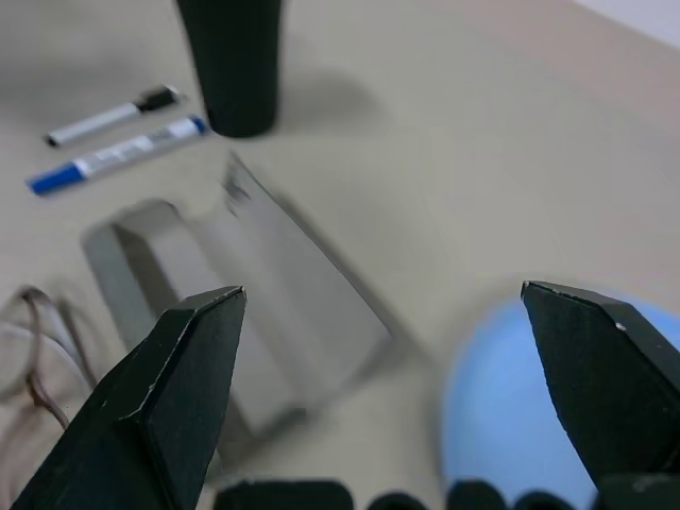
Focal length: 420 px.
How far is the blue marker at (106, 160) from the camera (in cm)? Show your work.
Real span ≈ 12.4 cm
Endpoints: (32, 189), (205, 123)
Span in pixels = √((205 − 32)² + (189 − 123)²) = 185 px
Distance from the camera = focal length × real span / span in pixels = 420 × 12.4 / 185 = 28.2 cm
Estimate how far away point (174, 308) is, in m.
0.082
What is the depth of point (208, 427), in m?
0.079
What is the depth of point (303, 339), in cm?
21.7
